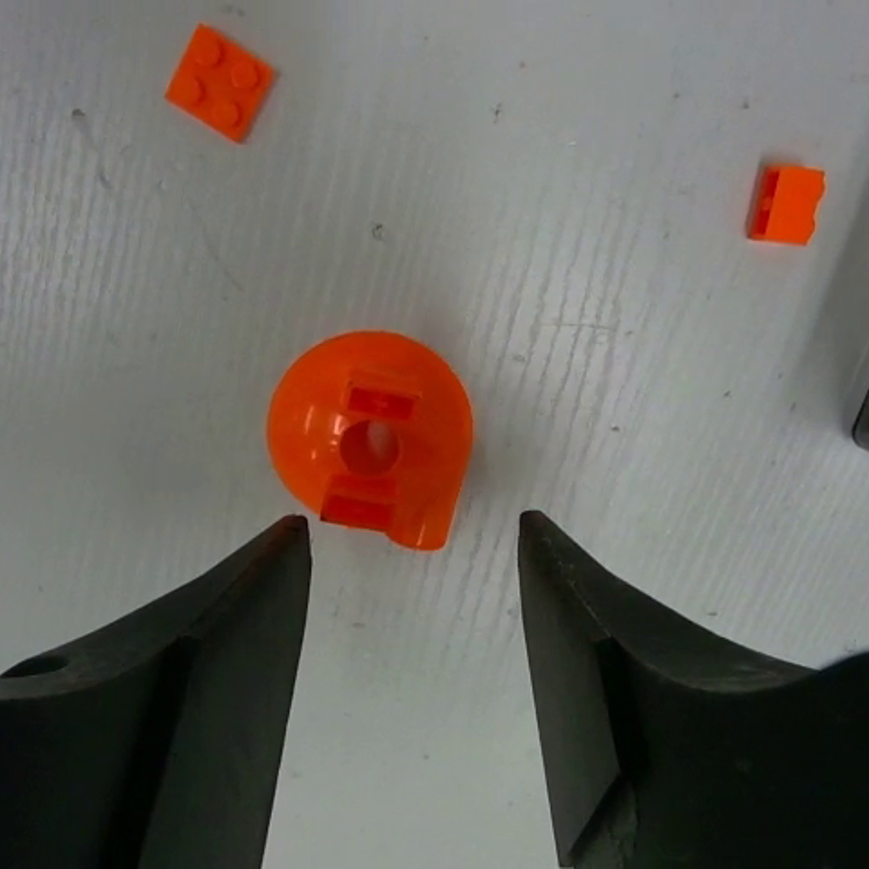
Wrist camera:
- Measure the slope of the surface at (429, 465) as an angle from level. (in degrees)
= 24
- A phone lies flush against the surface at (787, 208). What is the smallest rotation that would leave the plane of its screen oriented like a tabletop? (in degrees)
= 4
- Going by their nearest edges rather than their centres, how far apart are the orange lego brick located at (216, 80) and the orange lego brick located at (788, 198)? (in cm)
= 10.6
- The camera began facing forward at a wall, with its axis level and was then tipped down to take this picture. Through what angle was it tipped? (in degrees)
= 72
